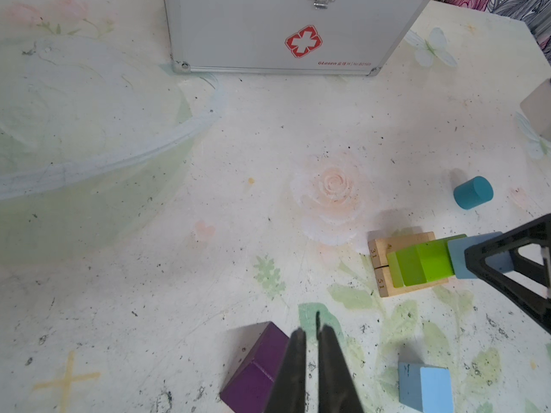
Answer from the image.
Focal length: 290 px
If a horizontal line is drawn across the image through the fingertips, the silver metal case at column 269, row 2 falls above it.
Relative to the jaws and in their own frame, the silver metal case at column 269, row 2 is 3.5 cm left, 10.6 cm up and 22.5 cm forward.
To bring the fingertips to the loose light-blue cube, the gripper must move 9.0 cm right, 15.1 cm down and 7.3 cm forward.
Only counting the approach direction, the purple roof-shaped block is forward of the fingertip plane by 5.9 cm.
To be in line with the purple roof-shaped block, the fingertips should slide 3.7 cm left.
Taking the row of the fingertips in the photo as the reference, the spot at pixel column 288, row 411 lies below it.
